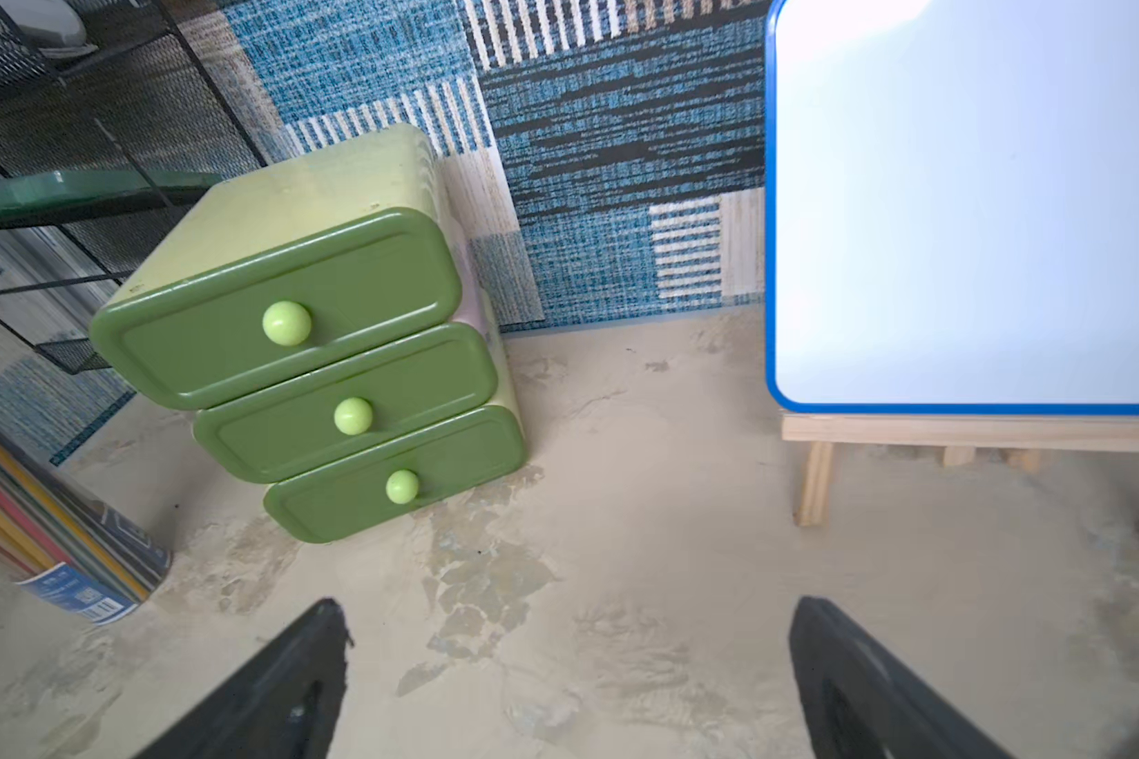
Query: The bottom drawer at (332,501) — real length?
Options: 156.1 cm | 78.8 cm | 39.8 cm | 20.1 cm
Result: 20.1 cm
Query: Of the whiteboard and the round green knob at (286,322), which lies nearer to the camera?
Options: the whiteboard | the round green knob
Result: the whiteboard
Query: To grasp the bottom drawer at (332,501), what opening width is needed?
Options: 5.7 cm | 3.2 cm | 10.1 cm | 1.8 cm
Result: 5.7 cm
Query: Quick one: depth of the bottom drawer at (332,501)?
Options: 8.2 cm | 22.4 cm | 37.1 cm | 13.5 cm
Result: 37.1 cm
